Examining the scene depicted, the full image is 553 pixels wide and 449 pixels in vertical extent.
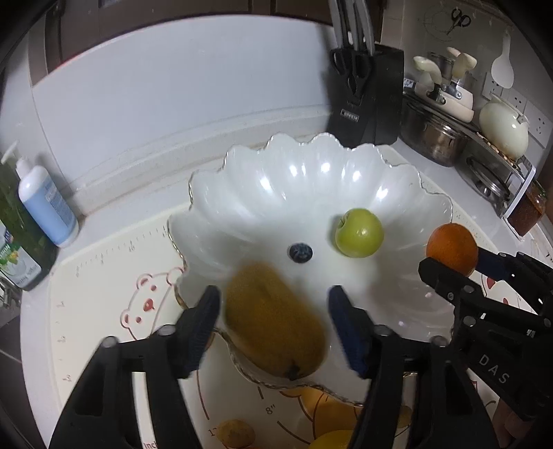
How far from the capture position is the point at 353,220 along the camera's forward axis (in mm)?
186

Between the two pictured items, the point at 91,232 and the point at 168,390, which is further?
the point at 91,232

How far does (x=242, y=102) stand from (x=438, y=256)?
1.148ft

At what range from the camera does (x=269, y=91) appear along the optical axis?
0.31 metres

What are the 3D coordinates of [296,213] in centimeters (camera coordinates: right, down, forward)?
(2.6, -2.5, 25.0)

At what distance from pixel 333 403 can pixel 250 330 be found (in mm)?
121

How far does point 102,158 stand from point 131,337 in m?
0.27

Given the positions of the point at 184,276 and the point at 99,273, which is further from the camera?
the point at 99,273

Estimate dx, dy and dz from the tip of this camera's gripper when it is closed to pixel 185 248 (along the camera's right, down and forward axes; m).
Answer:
(-0.067, -0.024, 0.022)

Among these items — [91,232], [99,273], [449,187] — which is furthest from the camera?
[449,187]

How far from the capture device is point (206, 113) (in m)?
0.29

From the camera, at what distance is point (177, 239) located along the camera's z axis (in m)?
0.15

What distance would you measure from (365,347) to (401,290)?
151 mm

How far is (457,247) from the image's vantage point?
102mm

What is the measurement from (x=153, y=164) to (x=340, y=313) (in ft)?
1.09

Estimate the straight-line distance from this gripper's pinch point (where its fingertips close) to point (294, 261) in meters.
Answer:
0.07

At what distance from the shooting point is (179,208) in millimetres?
264

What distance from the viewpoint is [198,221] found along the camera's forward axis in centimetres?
18.2

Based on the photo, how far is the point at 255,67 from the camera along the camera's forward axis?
0.876 ft

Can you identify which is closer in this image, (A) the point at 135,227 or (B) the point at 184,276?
(B) the point at 184,276

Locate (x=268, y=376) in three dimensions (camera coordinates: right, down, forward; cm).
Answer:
(-0.3, 7.3, 9.1)

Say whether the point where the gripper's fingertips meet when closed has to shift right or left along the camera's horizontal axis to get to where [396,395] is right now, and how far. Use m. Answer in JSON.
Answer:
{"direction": "right", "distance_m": 0.035}

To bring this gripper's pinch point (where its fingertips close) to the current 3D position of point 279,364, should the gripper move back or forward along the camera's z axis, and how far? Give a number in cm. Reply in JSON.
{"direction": "back", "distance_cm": 5.4}

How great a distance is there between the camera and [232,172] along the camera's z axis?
0.22m

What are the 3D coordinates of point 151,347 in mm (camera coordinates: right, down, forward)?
(-46, 42, 61)

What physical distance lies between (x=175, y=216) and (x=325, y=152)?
0.20 m

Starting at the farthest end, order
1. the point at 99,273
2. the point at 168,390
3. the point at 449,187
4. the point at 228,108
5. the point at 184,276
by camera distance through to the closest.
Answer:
the point at 449,187
the point at 228,108
the point at 99,273
the point at 184,276
the point at 168,390
